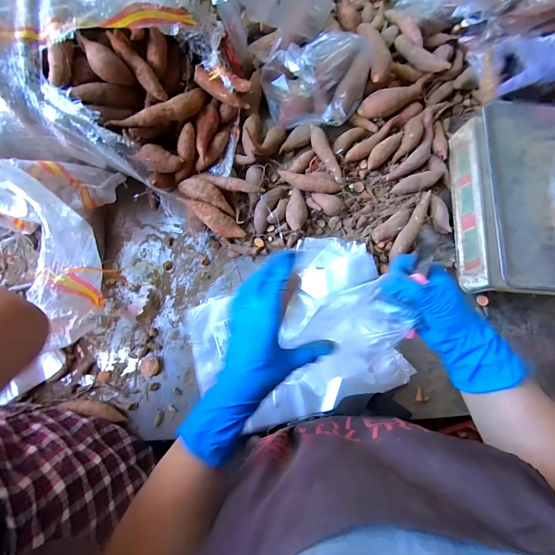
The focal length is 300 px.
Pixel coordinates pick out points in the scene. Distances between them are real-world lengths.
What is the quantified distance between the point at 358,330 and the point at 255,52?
1.869ft

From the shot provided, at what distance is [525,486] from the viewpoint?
18.5cm

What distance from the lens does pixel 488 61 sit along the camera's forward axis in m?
0.533

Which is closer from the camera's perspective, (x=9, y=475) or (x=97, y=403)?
(x=9, y=475)

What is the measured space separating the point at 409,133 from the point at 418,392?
485mm

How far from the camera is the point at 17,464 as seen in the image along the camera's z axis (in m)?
0.340

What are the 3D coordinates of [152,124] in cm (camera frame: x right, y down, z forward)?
(-20.7, -25.4, 49.3)

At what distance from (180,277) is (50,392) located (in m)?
0.286

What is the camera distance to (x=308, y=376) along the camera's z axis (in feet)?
1.333

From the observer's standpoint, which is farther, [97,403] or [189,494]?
[97,403]

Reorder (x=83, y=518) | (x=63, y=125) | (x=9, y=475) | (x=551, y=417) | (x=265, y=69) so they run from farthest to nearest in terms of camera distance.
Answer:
(x=265, y=69) → (x=63, y=125) → (x=83, y=518) → (x=9, y=475) → (x=551, y=417)

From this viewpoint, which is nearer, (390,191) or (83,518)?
(83,518)

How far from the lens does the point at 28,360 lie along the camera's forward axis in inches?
11.93

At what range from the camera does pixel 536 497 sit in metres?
0.176

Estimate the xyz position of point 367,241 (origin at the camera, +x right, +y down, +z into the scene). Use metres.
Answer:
(0.166, -0.066, 0.546)

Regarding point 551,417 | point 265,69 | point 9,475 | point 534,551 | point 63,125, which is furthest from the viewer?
point 265,69

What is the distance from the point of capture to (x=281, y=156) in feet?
2.022

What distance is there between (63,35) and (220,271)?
401 mm

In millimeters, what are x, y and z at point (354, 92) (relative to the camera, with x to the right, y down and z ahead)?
(155, -369, 593)

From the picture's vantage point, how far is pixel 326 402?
47.3 centimetres

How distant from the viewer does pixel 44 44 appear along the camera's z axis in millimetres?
429

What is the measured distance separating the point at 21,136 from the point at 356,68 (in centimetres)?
58.2

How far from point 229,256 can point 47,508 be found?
40.9cm
